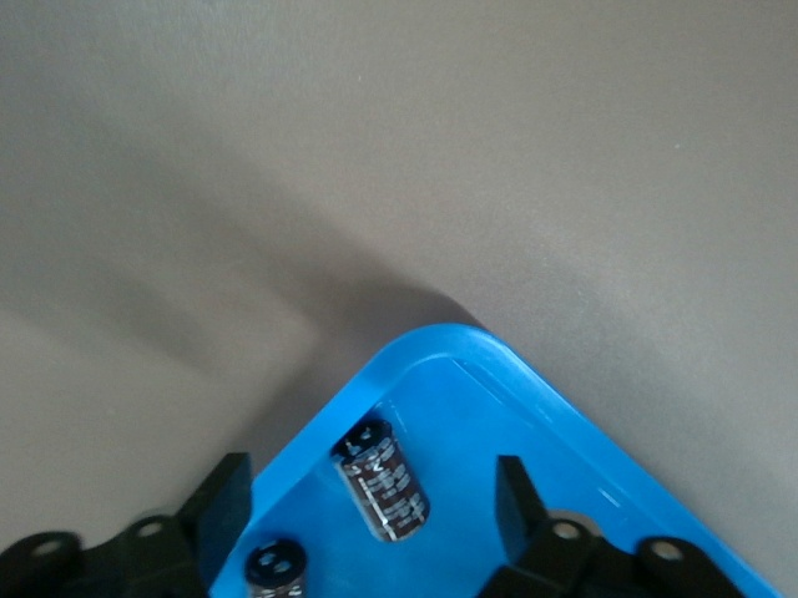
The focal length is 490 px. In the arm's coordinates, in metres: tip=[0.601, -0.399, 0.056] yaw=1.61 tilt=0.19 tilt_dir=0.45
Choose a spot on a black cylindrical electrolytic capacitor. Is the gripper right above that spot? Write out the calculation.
Black cylindrical electrolytic capacitor: pixel (372, 466)
Where the gripper would land: (370, 422)
Gap right in the image ≈ 0.000 m
Gap up in the image ≈ -0.014 m
Image right, in the arm's axes = (cos(yaw), sin(yaw)) = (cos(1.61), sin(1.61)) = (-0.039, 0.999)
Image up, in the arm's axes = (-sin(yaw), cos(yaw)) = (-0.999, -0.039)
Move = gap right × image right + gap up × image up = 0.000 × (-0.039, 0.999) + (-0.014) × (-0.999, -0.039) = (0.014, 0.001) m
Goal = tip + move = (0.601, -0.399) + (0.014, 0.001) = (0.615, -0.398) m
Length of the move = √(0.014² + 0.001²) = 0.014 m
Lined up (within 0.02 m)? 0.014 < 0.02, so yes
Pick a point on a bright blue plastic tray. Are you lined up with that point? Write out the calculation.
Bright blue plastic tray: pixel (464, 404)
Where the gripper would land: (370, 422)
Gap right in the image ≈ 0.044 m
Gap up in the image ≈ -0.002 m
Image right, in the arm's axes = (cos(yaw), sin(yaw)) = (cos(1.61), sin(1.61)) = (-0.039, 0.999)
Image up, in the arm's axes = (-sin(yaw), cos(yaw)) = (-0.999, -0.039)
Move = gap right × image right + gap up × image up = 0.044 × (-0.039, 0.999) + (-0.002) × (-0.999, -0.039) = (0.000, 0.044) m
Goal = tip + move = (0.601, -0.399) + (0.000, 0.044) = (0.601, -0.355) m
Length of the move = √(0.000² + 0.044²) = 0.044 m
Lined up (within 0.02 m)? 0.044 ≥ 0.02, so no
